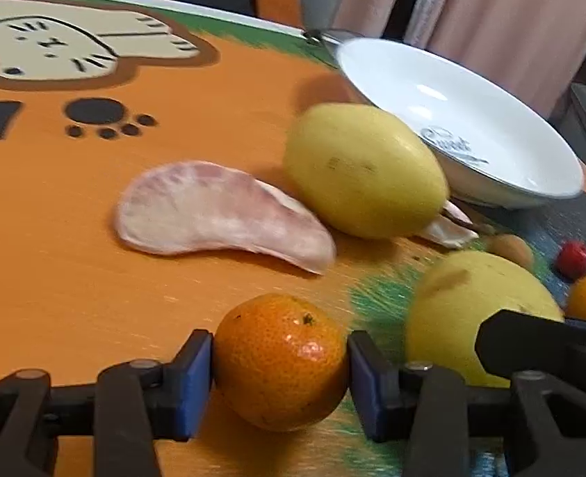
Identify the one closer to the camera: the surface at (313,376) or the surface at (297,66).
The surface at (313,376)

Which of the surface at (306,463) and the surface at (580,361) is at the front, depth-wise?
The surface at (580,361)

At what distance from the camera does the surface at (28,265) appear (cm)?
Approximately 18 centimetres

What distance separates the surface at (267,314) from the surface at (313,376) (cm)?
Approximately 2 centimetres

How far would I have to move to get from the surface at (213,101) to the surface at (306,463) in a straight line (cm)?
Approximately 24 centimetres

